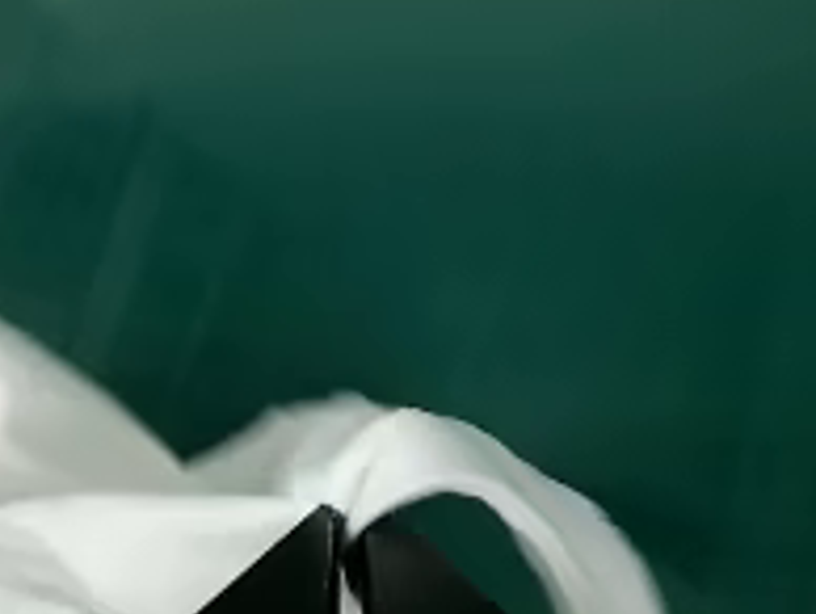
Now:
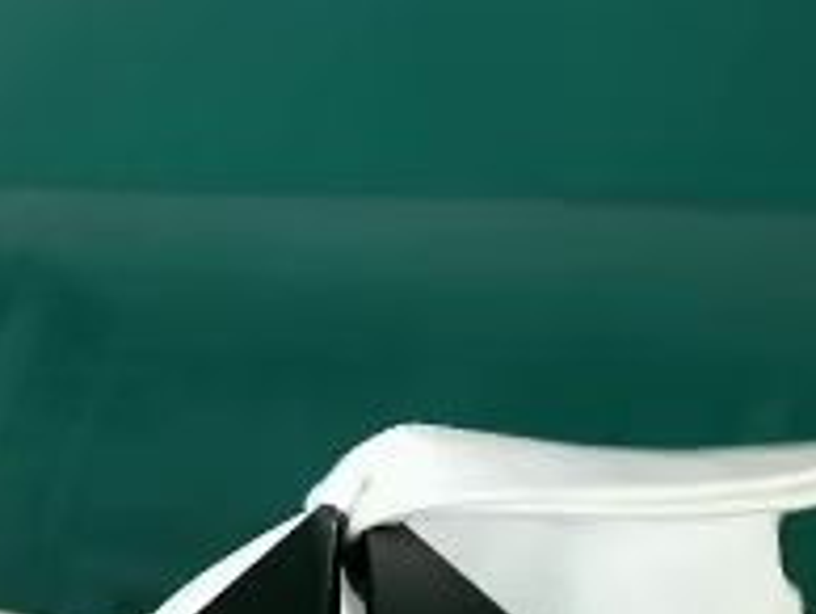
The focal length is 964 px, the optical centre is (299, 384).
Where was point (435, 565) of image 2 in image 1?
on the gripper
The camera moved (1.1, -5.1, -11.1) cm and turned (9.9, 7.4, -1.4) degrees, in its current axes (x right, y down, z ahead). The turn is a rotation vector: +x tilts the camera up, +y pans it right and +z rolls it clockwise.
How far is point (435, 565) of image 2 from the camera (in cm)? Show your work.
Match in image 1: it moves with the camera, so can't triangulate
Estimated depth ≈ 13.9 cm
